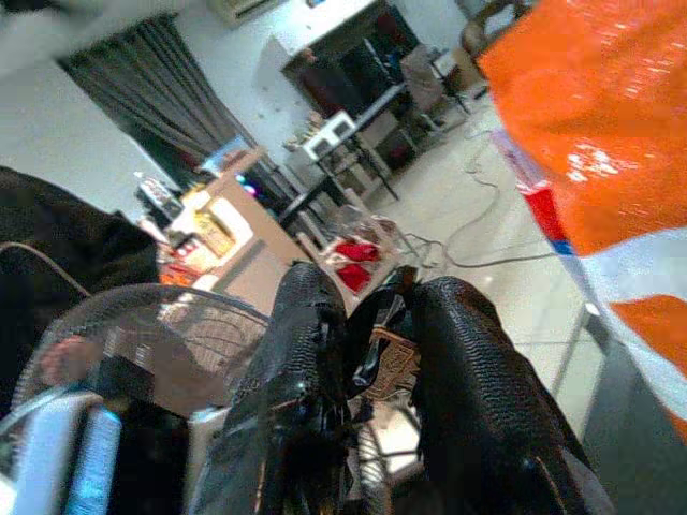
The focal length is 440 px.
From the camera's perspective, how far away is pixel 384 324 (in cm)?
8.4

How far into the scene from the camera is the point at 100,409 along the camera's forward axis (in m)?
0.114

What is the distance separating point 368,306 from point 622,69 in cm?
13.4

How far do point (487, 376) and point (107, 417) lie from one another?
0.326ft

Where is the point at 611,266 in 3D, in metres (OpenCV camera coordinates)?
(0.134, 0.006, 0.214)

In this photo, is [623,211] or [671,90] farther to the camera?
[623,211]

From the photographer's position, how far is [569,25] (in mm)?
161

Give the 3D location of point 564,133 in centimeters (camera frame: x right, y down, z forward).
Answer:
(10.2, -5.6, 19.8)

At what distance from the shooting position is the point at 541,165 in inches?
8.95

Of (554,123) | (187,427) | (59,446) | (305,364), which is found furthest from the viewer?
(554,123)

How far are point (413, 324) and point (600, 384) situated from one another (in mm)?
423

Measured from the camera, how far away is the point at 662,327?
0.679 feet

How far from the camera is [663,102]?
13.9 centimetres

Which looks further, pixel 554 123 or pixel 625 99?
pixel 554 123

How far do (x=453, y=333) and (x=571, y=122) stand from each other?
157 mm

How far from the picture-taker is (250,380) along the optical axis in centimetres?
6.6

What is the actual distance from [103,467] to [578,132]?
21.2 cm

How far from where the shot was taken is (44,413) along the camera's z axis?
108 millimetres

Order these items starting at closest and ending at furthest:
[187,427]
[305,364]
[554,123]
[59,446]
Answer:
[305,364] → [59,446] → [187,427] → [554,123]

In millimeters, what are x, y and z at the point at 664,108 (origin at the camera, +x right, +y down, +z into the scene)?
(106, -48, 140)

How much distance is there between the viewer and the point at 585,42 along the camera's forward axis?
15.7 centimetres

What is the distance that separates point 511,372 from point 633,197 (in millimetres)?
151
